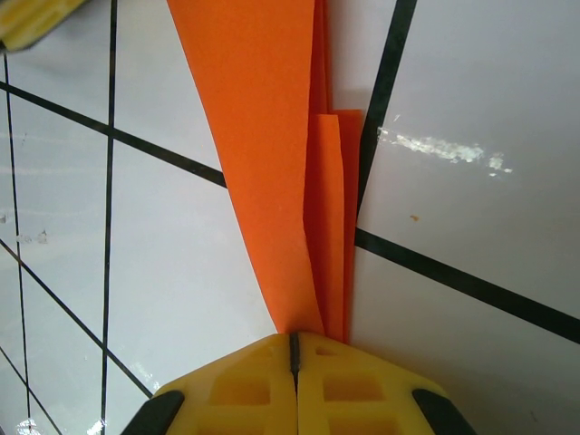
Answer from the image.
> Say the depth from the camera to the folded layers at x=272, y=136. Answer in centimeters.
8 cm
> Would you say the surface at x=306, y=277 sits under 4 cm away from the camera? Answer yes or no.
no
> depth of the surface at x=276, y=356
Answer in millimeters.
76 mm
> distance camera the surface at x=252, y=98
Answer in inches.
3 in
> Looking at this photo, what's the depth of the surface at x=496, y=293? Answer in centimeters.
6 cm
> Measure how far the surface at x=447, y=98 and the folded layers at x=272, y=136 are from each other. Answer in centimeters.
4 cm
